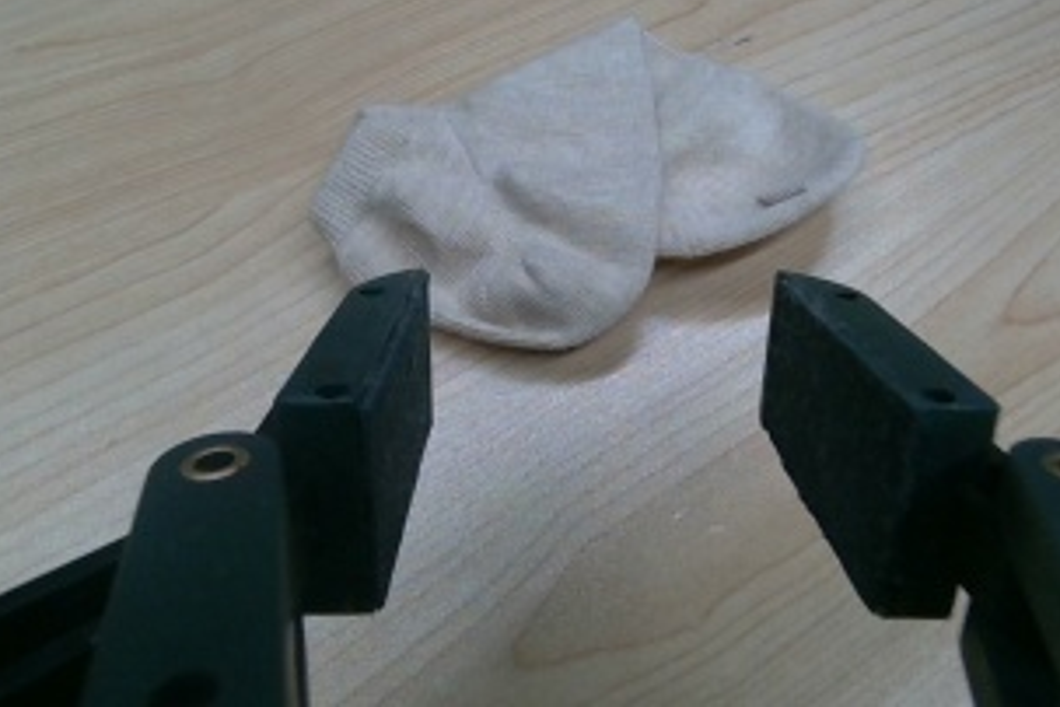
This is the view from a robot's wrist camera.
Work out how long the pale fabric located at (624, 155) is. Spell it out. twelve centimetres
Please report the distance between the lens and the pale fabric located at (624, 155). Spell it out. eighteen centimetres
